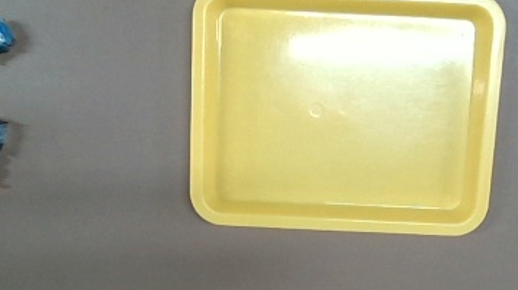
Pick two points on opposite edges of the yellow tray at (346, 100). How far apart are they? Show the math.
Actual size ≈ 33.3 cm
Opposite edges: (192, 101), (497, 115)
Size in pixels = √((497 − 192)² + (115 − 101)²) = 305 px
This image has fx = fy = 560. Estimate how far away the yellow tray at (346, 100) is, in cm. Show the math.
Depth = focal length × actual size ÷ size in pixels = 560 × 33.3 ÷ 305 = 61.1 cm
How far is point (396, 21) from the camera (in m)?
0.622
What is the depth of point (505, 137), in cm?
63.8
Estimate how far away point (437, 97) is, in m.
0.634
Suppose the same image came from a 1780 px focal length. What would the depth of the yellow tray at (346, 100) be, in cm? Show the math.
Depth = focal length × actual size ÷ size in pixels = 1780 × 33.3 ÷ 305 = 194.3 cm
